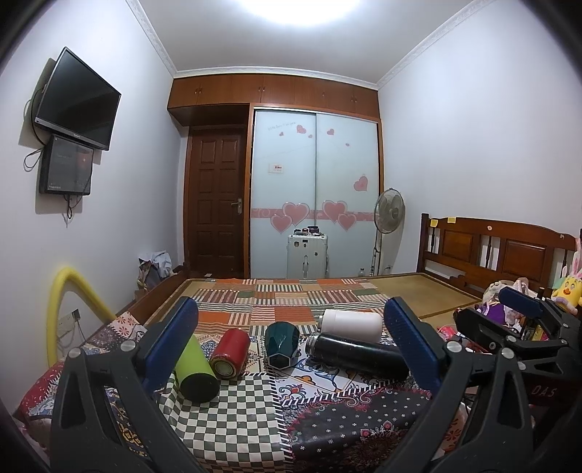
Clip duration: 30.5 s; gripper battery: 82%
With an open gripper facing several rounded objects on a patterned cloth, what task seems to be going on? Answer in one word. Grasping
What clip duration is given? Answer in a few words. 30.5 s
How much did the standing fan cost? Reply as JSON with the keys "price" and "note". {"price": null, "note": "The price can't be told from the photo."}
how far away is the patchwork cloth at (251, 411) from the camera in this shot 0.26 metres
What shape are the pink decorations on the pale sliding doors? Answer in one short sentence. They are heart-shaped.
